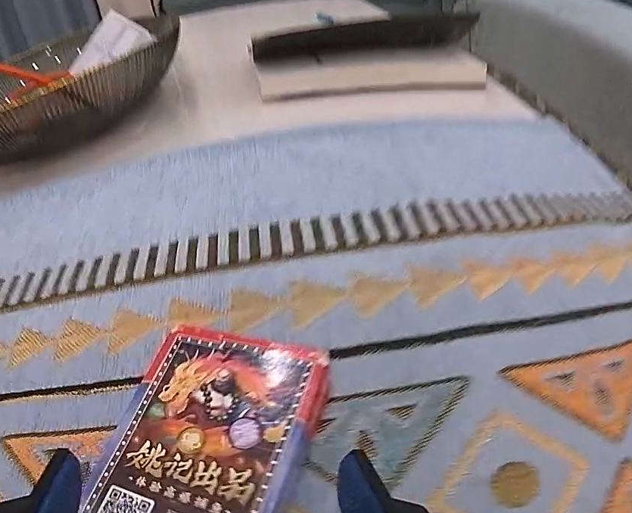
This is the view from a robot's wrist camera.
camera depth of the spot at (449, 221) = 9.4 inches
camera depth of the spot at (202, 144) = 12.7 inches
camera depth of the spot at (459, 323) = 7.3 inches
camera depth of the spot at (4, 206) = 11.5 inches
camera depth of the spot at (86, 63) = 18.0 inches
